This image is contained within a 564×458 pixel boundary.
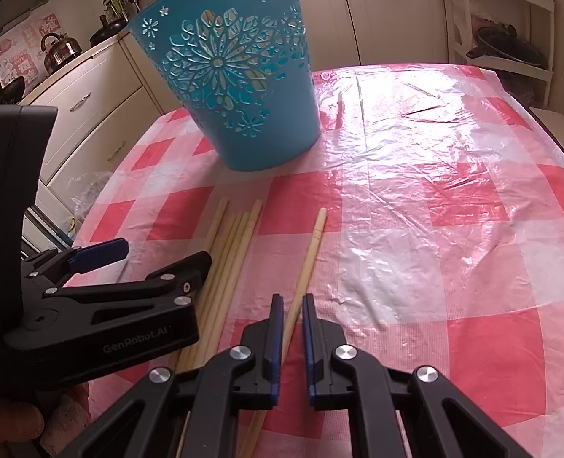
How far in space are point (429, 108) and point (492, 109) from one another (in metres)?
0.074

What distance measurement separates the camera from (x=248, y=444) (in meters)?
0.089

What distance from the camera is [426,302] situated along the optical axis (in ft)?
0.355

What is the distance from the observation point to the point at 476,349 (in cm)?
8.3

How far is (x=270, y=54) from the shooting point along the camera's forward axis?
13.9 cm

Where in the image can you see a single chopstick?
(312, 244)

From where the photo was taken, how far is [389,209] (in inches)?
5.91

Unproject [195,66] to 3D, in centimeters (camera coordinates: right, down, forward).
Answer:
(-5.6, -10.4, 13.5)

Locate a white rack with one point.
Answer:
[511, 65]

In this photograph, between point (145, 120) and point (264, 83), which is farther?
point (145, 120)

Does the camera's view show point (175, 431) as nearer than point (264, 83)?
Yes

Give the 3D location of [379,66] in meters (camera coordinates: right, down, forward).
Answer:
(0.127, -0.220, 0.281)

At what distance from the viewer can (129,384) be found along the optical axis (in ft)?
0.410

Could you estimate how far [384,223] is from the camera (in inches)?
5.71

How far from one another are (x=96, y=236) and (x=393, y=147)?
1.029 feet

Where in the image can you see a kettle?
(58, 47)

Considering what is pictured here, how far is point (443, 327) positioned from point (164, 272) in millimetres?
140

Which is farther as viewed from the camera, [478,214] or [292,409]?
[478,214]

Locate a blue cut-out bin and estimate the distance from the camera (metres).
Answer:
(251, 126), 0.178 metres

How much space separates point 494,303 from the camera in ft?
0.301

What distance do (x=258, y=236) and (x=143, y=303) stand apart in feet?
0.303
